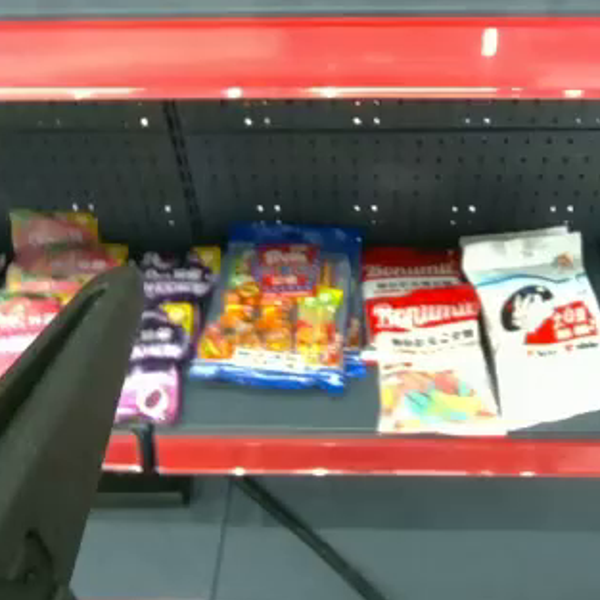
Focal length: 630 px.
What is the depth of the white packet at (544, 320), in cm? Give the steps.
Physical span ≈ 12.4 cm
Edge pixels: (489, 336), (598, 306)
Span in the image = √((598 - 489)² + (336 - 306)²) = 113 px
Distance from the camera = focal length × physical span / span in the image = 630 × 12.4 / 113 = 69.1 cm
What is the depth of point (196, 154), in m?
0.72
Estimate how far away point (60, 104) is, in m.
0.69
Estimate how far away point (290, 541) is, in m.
0.94
